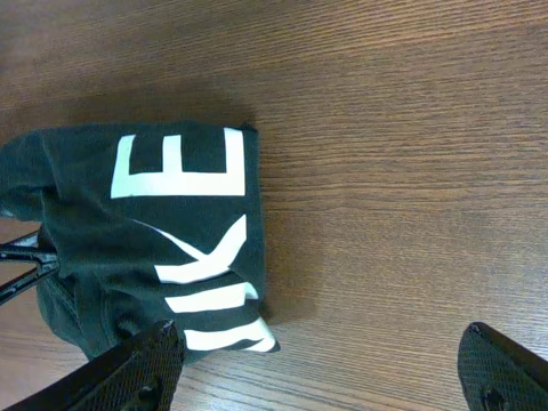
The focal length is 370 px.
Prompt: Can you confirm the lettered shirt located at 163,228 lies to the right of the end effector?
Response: No.

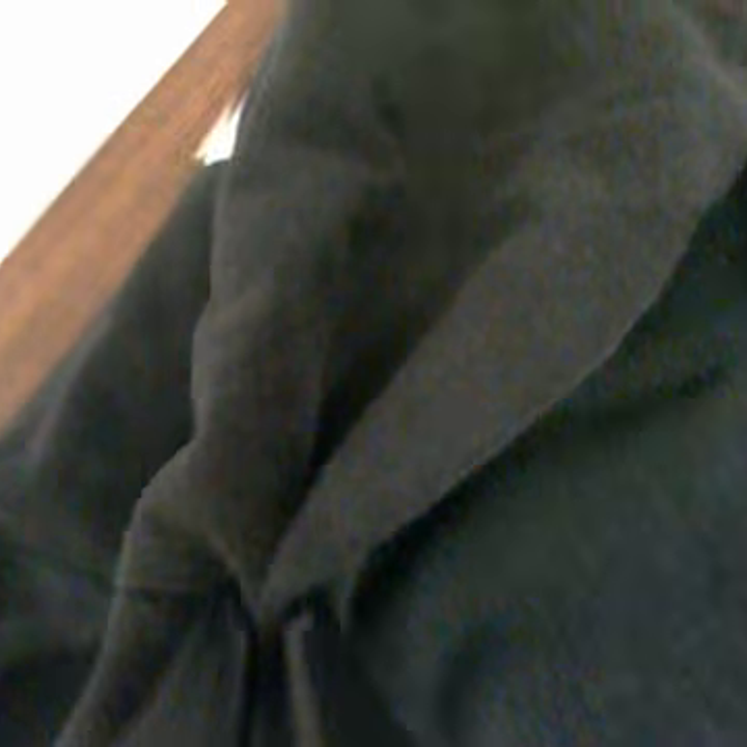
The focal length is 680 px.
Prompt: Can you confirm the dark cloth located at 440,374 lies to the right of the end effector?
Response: Yes.

